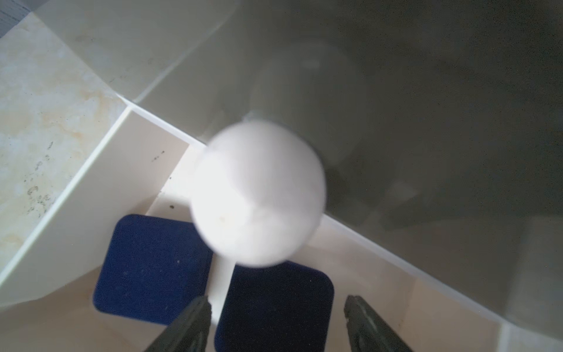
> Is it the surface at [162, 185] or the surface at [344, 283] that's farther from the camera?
The farther one is the surface at [162, 185].
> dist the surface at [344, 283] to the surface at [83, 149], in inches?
13.7 in
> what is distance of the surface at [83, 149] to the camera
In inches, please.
Roughly 10.0 in from the viewpoint.
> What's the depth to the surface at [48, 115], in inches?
Its depth is about 10.6 in.
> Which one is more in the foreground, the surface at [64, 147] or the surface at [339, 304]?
The surface at [339, 304] is in front.
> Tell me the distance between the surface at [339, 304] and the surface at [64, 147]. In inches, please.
14.8 in
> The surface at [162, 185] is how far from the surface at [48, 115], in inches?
About 8.3 in apart.
